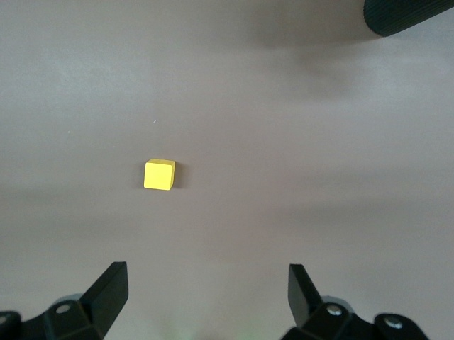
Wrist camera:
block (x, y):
(159, 174)
